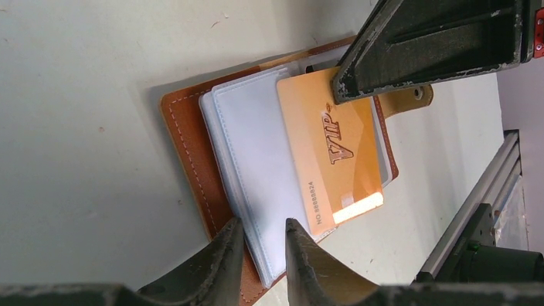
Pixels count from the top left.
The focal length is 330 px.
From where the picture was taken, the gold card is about 18 centimetres away.
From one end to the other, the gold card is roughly 8 centimetres.
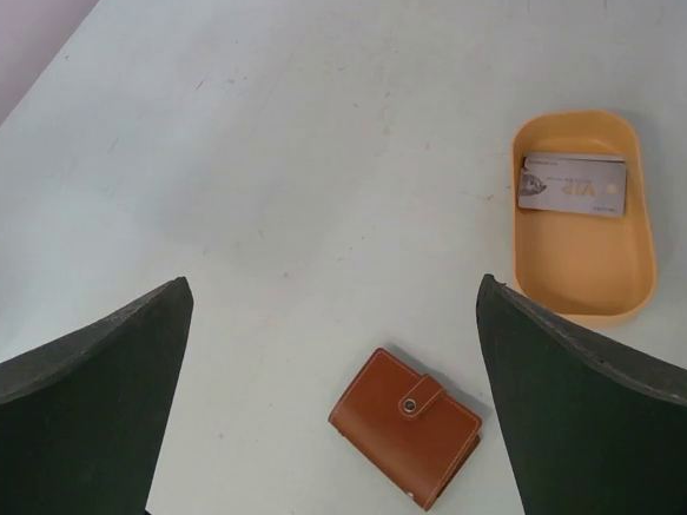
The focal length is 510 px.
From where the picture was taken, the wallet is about 41 centimetres away.
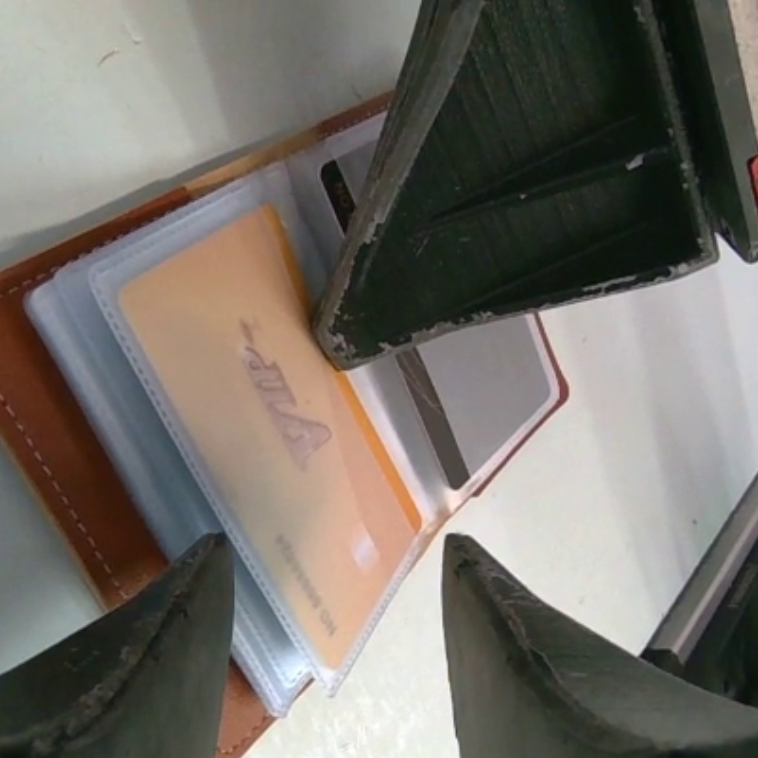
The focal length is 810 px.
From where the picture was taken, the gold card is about 17 centimetres away.
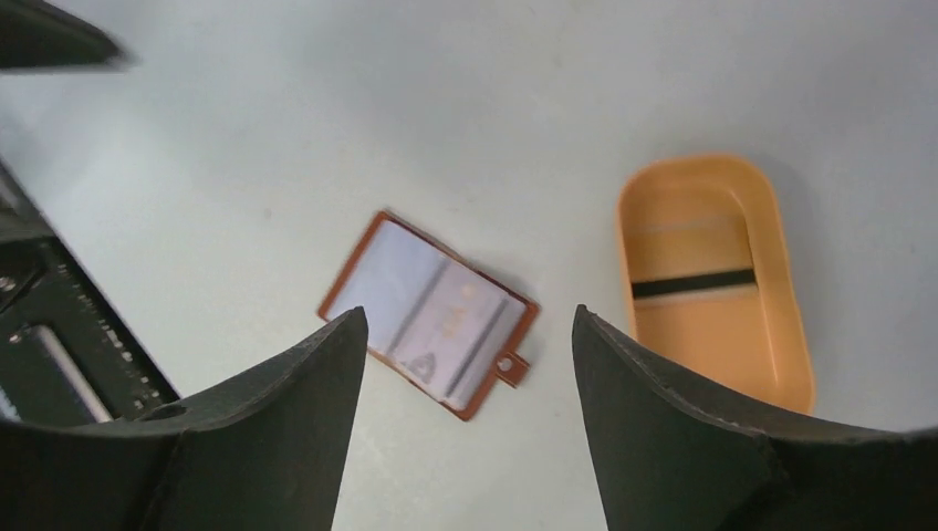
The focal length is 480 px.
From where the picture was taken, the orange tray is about 34 centimetres away.
